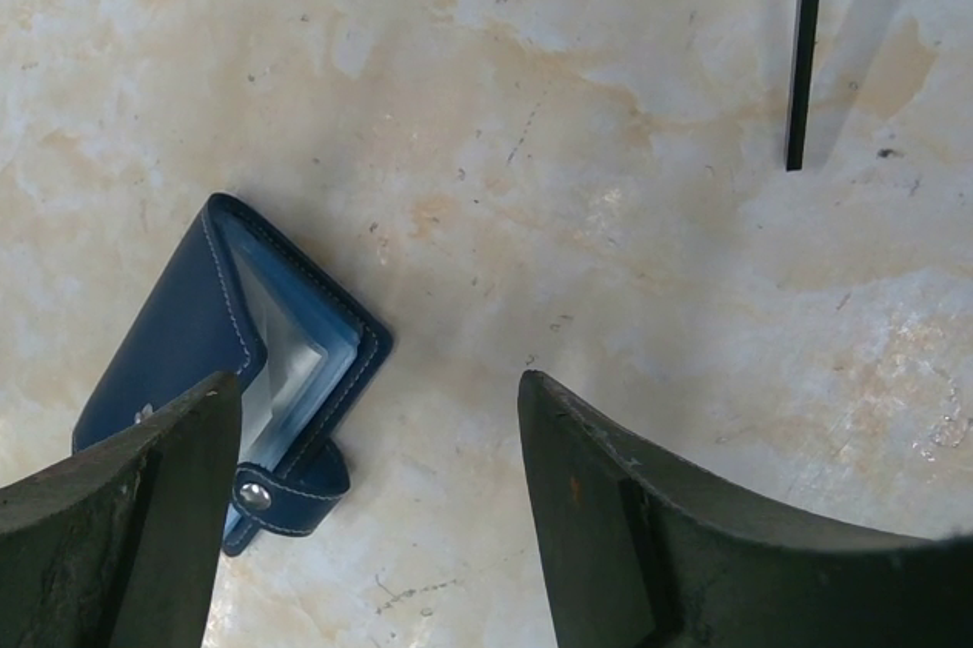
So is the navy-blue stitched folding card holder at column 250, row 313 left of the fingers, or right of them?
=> left
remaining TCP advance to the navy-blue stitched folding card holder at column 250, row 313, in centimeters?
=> 3.7 centimeters
